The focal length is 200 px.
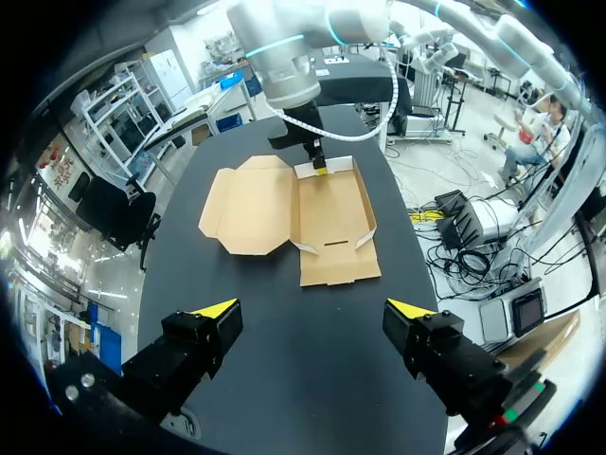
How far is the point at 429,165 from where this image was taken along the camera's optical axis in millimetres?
1417

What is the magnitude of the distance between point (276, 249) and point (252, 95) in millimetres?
3910

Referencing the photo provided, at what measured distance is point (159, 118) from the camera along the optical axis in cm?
208.7

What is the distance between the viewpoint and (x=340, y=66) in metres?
1.07

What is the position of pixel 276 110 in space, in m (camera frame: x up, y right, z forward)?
(0.215, -0.061, 0.294)

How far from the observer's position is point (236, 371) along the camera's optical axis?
0.28 meters

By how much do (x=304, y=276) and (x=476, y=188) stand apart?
1.72 metres

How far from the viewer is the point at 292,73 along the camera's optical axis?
0.764 ft

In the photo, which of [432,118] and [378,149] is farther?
[432,118]

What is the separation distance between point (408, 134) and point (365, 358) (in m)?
1.79

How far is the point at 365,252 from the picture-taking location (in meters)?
0.36

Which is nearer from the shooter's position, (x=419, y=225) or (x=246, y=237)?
(x=246, y=237)

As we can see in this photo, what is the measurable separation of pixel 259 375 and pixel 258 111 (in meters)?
3.13

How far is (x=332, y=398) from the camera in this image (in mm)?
236

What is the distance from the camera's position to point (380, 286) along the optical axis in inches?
12.60

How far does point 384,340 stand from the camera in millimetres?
272

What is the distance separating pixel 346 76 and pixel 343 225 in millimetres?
1088

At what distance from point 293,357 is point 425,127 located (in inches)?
75.76

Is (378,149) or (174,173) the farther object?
(174,173)

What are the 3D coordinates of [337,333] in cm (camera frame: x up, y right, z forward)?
(-16.0, 4.2, 29.4)

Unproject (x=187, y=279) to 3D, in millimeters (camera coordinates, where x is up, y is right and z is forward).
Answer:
(-105, -290, 394)

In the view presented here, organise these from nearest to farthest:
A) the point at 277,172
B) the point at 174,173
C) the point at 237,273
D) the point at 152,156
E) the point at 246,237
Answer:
1. the point at 246,237
2. the point at 237,273
3. the point at 277,172
4. the point at 152,156
5. the point at 174,173

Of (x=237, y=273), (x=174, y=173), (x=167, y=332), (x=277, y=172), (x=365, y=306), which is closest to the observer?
(x=167, y=332)
